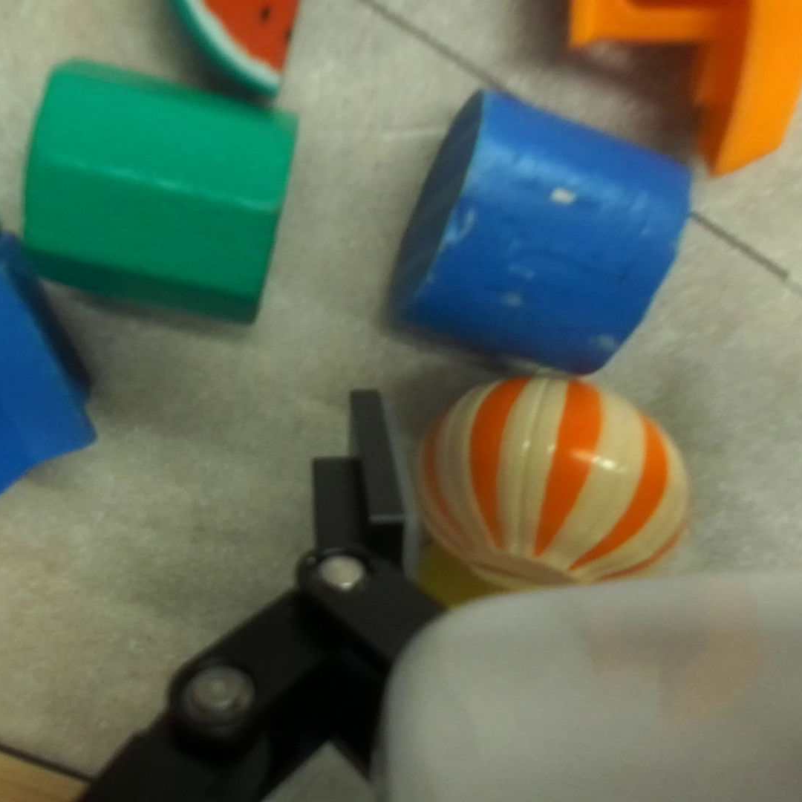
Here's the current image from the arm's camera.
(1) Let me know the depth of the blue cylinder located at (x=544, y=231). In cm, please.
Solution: 13.4 centimetres
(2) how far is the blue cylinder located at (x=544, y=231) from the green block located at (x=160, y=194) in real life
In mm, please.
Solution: 63 millimetres
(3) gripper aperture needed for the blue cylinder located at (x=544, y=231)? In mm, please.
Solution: 46 millimetres
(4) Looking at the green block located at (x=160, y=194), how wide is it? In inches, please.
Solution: 1.6 inches
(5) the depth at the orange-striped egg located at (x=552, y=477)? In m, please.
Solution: 0.144 metres
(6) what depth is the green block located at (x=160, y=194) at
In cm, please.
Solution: 12.5 centimetres
